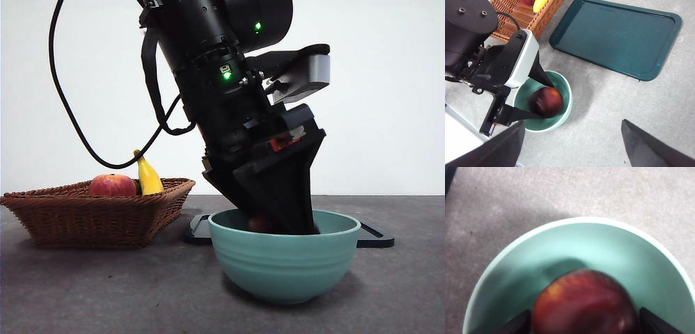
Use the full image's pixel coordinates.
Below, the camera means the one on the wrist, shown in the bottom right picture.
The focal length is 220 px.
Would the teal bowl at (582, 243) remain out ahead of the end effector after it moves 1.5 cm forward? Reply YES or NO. YES
